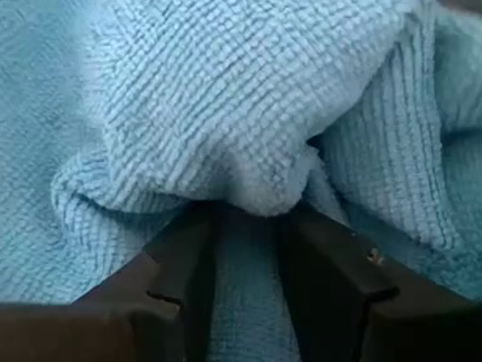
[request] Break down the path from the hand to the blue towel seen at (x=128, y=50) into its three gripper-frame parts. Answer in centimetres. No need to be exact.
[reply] The displacement from the fingertips to the blue towel seen at (x=128, y=50) in the end-effector frame is 3 cm to the left, 4 cm up and 1 cm back.
